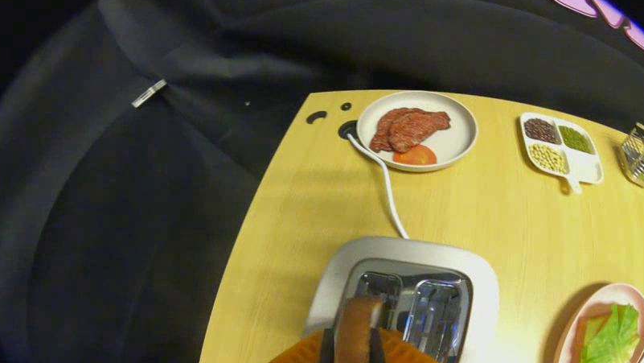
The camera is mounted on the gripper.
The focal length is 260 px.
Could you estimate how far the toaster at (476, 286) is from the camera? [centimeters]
12.2 centimeters
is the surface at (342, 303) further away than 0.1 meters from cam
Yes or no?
yes
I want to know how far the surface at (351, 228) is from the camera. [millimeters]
359 millimeters
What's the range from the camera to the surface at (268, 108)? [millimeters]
727 millimeters
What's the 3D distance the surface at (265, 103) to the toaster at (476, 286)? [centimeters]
72.0 centimeters
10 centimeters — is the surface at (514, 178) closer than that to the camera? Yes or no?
no
